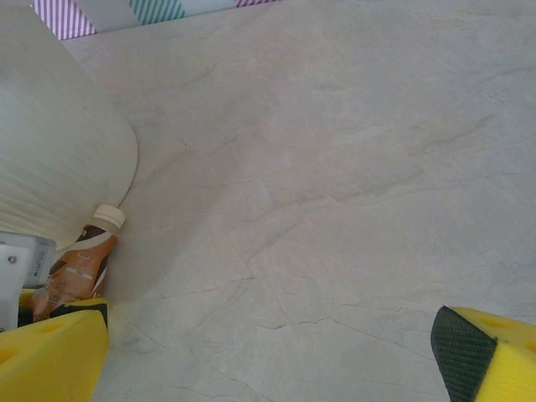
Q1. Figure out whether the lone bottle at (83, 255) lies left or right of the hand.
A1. I'm going with left.

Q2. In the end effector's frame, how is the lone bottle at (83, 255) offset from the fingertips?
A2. Go 7.5 inches left, 5.0 inches down and 8.3 inches forward.

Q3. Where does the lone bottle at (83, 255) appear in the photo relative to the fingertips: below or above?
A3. In the photo, the lone bottle at (83, 255) is above the fingertips.

